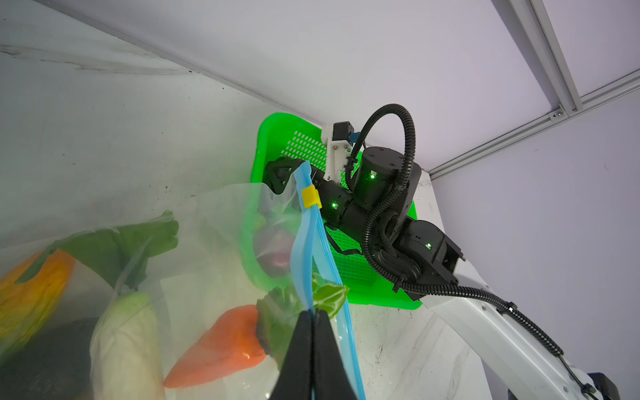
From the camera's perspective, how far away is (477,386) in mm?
585

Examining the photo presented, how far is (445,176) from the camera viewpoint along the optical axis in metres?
0.844

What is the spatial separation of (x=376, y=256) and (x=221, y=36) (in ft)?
1.372

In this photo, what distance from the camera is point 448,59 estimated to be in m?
0.455

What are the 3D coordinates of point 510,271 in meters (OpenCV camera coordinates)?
(0.578, 0.205, 0.662)

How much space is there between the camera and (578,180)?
584mm

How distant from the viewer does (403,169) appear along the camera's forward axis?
0.775 feet

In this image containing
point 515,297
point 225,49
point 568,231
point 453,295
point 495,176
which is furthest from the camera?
point 495,176

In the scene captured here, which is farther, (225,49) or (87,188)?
(225,49)

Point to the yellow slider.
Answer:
(310, 197)

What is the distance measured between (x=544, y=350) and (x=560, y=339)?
0.557 metres

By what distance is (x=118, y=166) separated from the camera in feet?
0.970

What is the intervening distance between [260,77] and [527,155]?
783mm

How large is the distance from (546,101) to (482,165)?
21.7 centimetres

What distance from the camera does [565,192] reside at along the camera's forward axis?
0.598m

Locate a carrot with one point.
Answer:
[222, 346]

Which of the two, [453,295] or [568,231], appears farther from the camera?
[568,231]

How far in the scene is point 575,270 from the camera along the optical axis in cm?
56.6

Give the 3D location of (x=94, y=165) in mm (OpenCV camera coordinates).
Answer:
(-274, -37, 281)
